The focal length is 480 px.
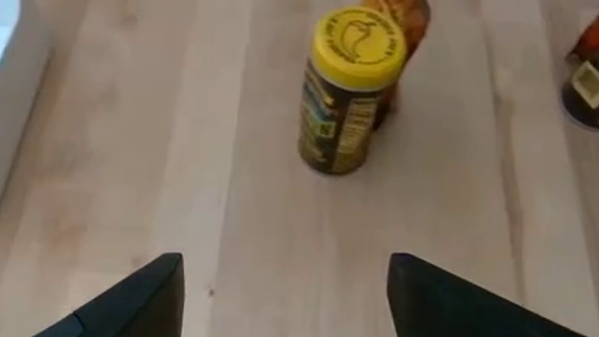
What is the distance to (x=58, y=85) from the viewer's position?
0.363m

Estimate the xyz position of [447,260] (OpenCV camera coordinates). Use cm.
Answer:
(9.3, 5.9, 31.7)

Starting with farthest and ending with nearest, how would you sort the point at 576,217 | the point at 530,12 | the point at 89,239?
the point at 530,12 → the point at 576,217 → the point at 89,239

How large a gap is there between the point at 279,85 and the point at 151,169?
11.7cm

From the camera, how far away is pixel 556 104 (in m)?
0.379

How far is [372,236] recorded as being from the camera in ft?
1.052

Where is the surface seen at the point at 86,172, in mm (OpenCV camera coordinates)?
(-152, 3, 329)

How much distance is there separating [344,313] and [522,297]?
11.0 centimetres

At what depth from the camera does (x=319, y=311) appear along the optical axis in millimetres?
295

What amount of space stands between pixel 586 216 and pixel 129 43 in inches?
14.03

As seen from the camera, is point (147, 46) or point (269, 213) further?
point (147, 46)

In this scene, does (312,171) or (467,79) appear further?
(467,79)

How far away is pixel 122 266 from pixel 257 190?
0.103m

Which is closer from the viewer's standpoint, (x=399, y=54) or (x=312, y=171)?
(x=399, y=54)

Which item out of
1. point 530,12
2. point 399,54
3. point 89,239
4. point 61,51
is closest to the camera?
point 399,54

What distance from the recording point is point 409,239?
32.1 cm

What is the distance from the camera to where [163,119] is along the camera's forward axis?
0.354m

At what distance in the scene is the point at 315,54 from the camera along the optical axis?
0.841 ft

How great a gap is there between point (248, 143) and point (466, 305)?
0.279 m

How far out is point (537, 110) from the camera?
14.80 inches

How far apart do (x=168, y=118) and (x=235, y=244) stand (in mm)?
112

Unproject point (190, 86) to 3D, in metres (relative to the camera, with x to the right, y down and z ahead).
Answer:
(-0.085, -0.063, 0.369)

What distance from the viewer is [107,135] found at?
0.345 metres
